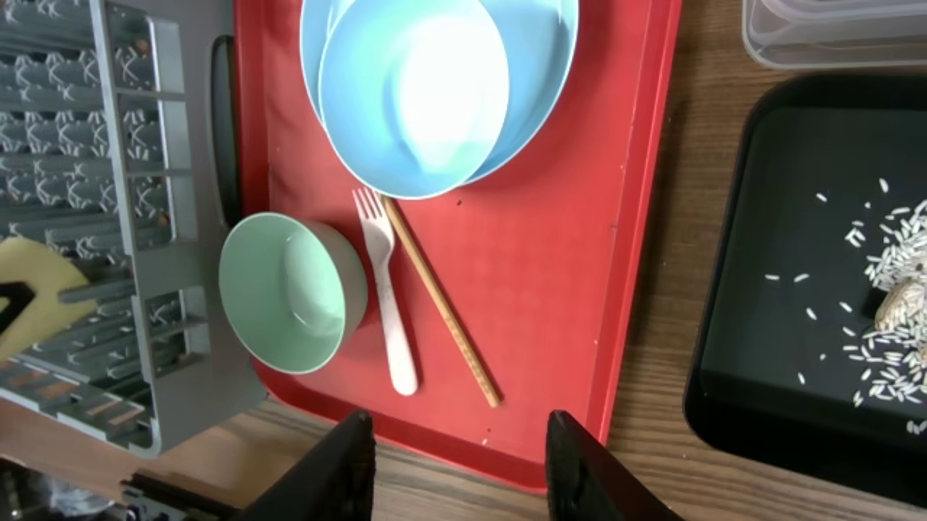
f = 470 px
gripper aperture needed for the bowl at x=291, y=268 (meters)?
0.115 m
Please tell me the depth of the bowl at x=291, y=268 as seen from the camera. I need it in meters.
0.384 m
